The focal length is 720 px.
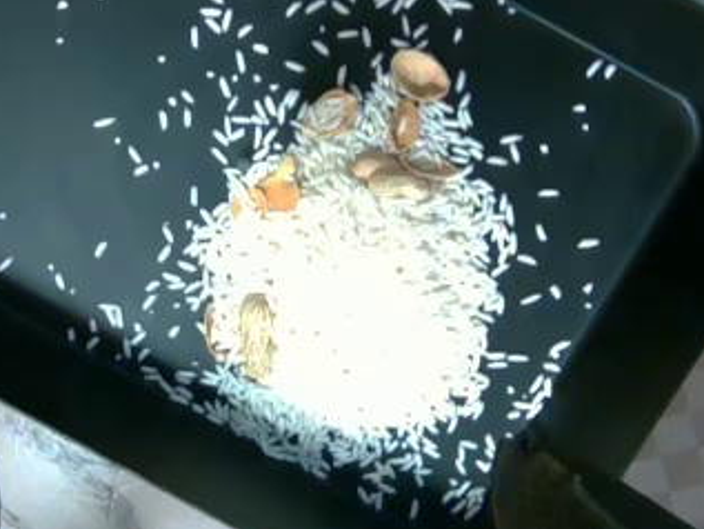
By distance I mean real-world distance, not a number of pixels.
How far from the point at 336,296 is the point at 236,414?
5.3cm

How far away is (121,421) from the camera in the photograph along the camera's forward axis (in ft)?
0.726

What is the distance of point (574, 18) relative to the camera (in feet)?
0.751

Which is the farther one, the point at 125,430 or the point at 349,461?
the point at 349,461

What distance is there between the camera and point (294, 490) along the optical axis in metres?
0.245

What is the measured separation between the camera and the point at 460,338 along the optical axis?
24.7cm

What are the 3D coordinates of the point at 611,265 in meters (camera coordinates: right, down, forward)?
(0.083, 0.000, 0.250)

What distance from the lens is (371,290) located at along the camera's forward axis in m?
0.239

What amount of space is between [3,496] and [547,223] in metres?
0.201

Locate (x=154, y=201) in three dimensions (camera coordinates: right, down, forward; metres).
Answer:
(-0.065, -0.021, 0.231)

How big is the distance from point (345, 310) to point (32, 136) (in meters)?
0.118

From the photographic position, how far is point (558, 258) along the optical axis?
247 mm

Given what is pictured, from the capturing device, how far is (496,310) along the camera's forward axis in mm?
248

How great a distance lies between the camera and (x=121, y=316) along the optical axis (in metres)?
0.236

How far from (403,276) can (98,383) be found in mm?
106

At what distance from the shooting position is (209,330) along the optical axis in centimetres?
23.8

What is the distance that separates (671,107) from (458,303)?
0.299ft

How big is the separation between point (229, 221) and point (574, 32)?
12.4 cm

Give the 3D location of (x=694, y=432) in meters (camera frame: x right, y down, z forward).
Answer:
(0.111, 0.055, 0.262)

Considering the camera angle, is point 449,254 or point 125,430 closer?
point 125,430
